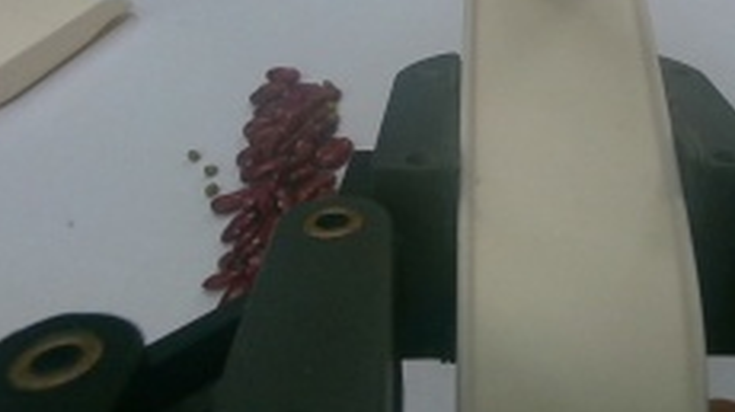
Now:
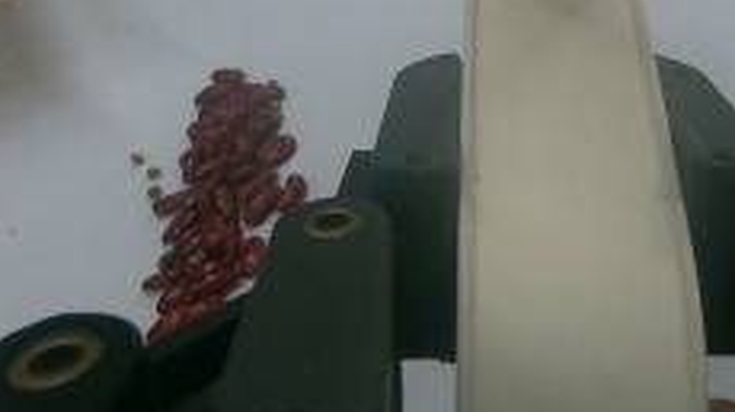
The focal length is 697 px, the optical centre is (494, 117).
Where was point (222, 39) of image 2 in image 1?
[273, 37]
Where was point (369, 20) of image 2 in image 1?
[422, 24]
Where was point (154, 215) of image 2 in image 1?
[213, 214]
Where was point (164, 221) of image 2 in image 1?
[223, 221]
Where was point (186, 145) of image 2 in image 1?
[243, 144]
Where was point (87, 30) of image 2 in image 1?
[140, 22]
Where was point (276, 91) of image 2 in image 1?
[332, 91]
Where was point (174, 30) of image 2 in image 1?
[226, 26]
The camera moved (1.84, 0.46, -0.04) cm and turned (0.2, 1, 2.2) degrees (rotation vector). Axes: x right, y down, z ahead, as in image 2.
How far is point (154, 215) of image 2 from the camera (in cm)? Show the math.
In image 1: (213, 214)
Lens distortion: small
Corrected for the turn = (213, 214) rotated by (-0.2, -1, -2.2) degrees = (203, 228)
Parallax in x = 203 - 154 = 49 px
Pixels from centre = 203 - 494 = -291 px
Depth = (focal length * move right - pixels from centre * move ahead) / parallax = (697 * 1.84 - (-291) * (-0.04)) / 49 = (1282.48 - 11.64) / 49 = 1270.84 / 49 = 25.9 cm
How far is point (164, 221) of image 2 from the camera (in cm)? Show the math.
In image 1: (223, 221)
Lens distortion: small
Corrected for the turn = (223, 221) rotated by (-0.2, -1, -2.2) degrees = (213, 235)
Parallax in x = 213 - 164 = 49 px
Pixels from centre = 213 - 494 = -281 px
Depth = (focal length * move right - pixels from centre * move ahead) / parallax = (697 * 1.84 - (-281) * (-0.04)) / 49 = (1282.48 - 11.24) / 49 = 1271.24 / 49 = 25.9 cm
